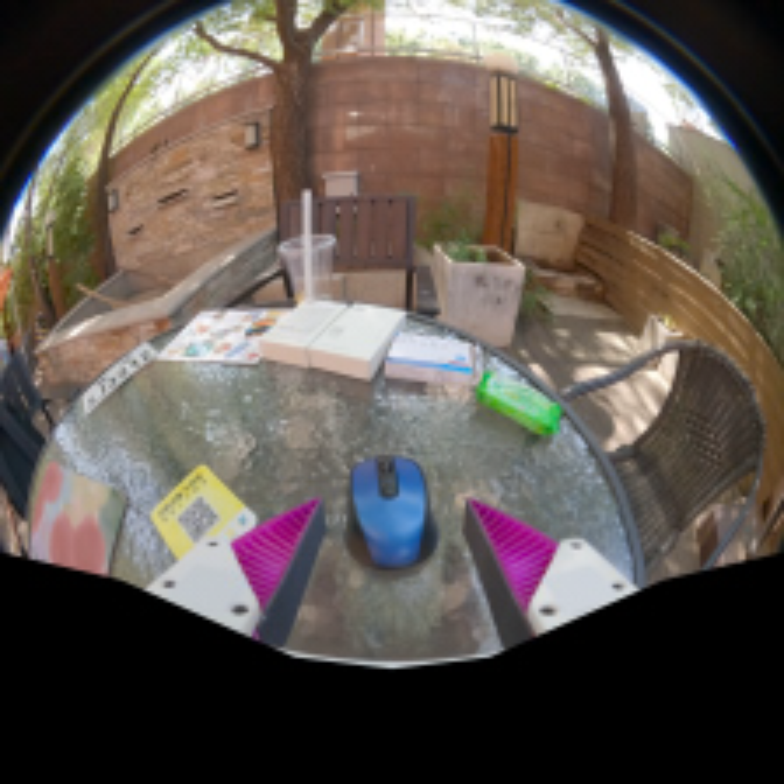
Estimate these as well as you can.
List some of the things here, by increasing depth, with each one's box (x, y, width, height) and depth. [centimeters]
blue computer mouse: [350, 455, 80, 112]; 18.2 cm
yellow QR code card: [150, 466, 106, 94]; 20.9 cm
green plastic package: [476, 371, 88, 63]; 28.5 cm
white box: [385, 332, 91, 53]; 33.4 cm
white box: [308, 304, 98, 78]; 34.0 cm
white box: [259, 301, 87, 67]; 34.8 cm
clear plastic cup: [276, 234, 60, 67]; 39.4 cm
colorful sticker sheet: [158, 308, 129, 56]; 40.9 cm
brown wooden bench: [280, 196, 158, 122]; 94.8 cm
white planter: [434, 245, 91, 101]; 150.4 cm

